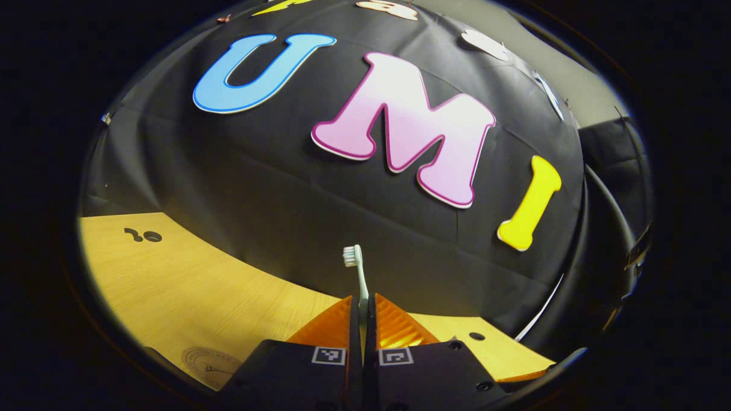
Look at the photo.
Which is nearer in depth, the spot at [473, 216] or the spot at [281, 76]? Reply in plain English.

The spot at [281, 76], it seems.

How far does the spot at [470, 201] sit from the spot at [414, 346]? Reply in plain English.

That's roughly 0.380 m.

How much distance separates the camera from the spot at [343, 208]? Reply in plain English.

It's roughly 0.352 m from the lens.

Find the distance between the spot at [473, 216] and the spot at [281, 76]. Reply in plain English.

They're about 0.535 m apart.

At what distance from the camera does the spot at [414, 346] appear? Reply in plain English.

I'd say 0.061 m.

